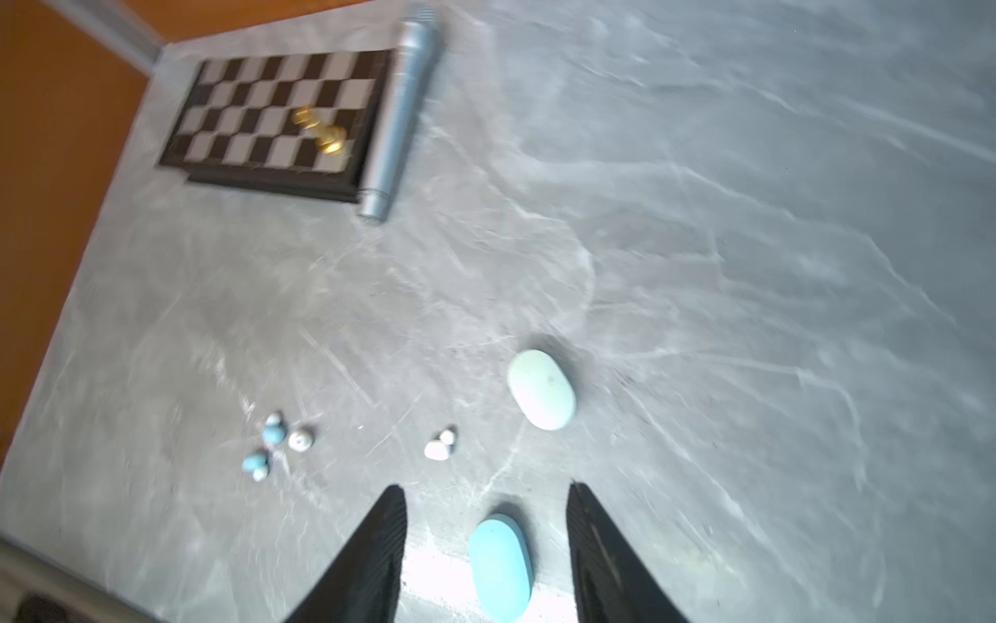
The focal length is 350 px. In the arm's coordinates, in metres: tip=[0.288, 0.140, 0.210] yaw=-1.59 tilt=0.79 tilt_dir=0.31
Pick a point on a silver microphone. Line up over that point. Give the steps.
Silver microphone: pixel (420, 42)
Going straight down, the gripper lands at: (559, 436)
Error right in the picture ≈ -0.123 m
Error up in the picture ≈ 0.376 m
Picture right, in the arm's axes = (cos(yaw), sin(yaw)) = (cos(-1.59), sin(-1.59)) = (-0.019, -1.000)
Picture up, in the arm's axes = (-sin(yaw), cos(yaw)) = (1.000, -0.019)
Move = error right × picture right + error up × picture up = -0.123 × (-0.019, -1.000) + 0.376 × (1.000, -0.019) = (0.378, 0.116) m
Goal = tip + move = (0.288, 0.140) + (0.378, 0.116) = (0.666, 0.256) m
Length of the move = √(0.378² + 0.116²) = 0.395 m
Lined up to begin with (within 0.02 m)? 0.395 ≥ 0.02, so no
